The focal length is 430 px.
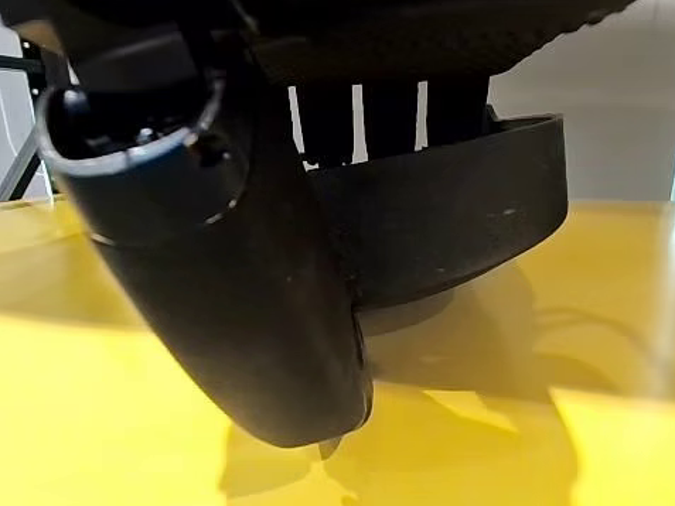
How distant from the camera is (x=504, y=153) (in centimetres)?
9.2

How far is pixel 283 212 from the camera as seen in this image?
0.06m

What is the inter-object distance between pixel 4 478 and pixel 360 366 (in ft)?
0.34

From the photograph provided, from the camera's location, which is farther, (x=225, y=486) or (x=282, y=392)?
(x=225, y=486)

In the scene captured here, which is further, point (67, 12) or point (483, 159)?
point (483, 159)

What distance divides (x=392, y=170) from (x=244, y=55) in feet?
0.14

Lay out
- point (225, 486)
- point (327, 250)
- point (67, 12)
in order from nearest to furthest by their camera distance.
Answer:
point (67, 12) < point (327, 250) < point (225, 486)

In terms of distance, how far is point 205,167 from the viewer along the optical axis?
0.170 ft

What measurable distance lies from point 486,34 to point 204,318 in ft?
0.19

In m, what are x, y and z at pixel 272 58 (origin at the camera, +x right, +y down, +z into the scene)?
(-0.010, -0.030, 0.065)

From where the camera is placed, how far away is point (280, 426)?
78 millimetres

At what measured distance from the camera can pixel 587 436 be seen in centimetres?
11.8

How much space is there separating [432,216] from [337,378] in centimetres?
3.9

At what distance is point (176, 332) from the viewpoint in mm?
65

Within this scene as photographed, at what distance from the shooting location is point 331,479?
0.353 ft

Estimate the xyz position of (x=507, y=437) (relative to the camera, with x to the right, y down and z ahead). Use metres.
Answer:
(0.047, 0.051, 0.119)

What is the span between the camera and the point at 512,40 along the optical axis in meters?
0.07

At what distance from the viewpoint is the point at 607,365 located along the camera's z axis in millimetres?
147

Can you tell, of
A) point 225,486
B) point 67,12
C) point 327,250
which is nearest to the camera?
point 67,12

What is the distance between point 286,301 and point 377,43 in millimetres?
41

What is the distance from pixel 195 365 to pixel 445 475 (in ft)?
0.24

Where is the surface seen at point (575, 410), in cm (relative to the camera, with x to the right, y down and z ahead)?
(7.0, 4.7, 12.7)

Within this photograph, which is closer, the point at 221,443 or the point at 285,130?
the point at 285,130
